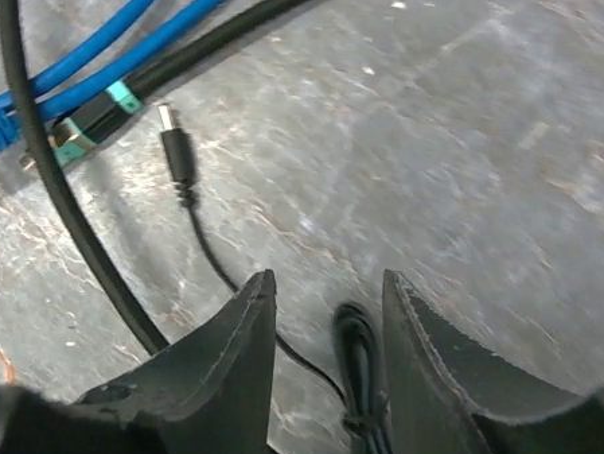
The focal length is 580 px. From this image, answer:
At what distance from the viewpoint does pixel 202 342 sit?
0.097 meters

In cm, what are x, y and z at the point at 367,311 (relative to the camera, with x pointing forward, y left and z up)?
(19.6, -2.3, -2.9)

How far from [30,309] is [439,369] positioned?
0.166 meters

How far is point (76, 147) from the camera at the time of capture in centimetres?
20.1

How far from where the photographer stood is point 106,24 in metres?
0.197

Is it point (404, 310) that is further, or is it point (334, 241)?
point (334, 241)

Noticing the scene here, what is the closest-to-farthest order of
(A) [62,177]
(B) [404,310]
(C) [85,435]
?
1. (C) [85,435]
2. (B) [404,310]
3. (A) [62,177]

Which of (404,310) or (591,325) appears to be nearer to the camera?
(404,310)

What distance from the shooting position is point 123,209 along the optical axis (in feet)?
0.670

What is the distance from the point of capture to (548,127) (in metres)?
0.196

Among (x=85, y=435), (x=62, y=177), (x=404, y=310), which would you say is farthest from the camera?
(x=62, y=177)

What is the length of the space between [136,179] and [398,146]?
3.60 inches

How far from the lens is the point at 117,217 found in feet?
0.670

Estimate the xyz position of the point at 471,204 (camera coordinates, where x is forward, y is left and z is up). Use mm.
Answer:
(196, -58, 8)

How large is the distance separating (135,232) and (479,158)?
12.1 cm

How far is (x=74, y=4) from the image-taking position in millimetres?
210

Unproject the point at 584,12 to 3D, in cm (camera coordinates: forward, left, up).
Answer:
(19.7, -10.0, 7.5)

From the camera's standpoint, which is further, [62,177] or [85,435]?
[62,177]

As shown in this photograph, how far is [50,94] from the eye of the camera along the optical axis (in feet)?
0.683

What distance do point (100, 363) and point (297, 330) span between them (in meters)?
0.068

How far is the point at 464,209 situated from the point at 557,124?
0.144ft

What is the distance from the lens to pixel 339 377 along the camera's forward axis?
0.642 feet

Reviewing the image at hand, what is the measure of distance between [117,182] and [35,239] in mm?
34
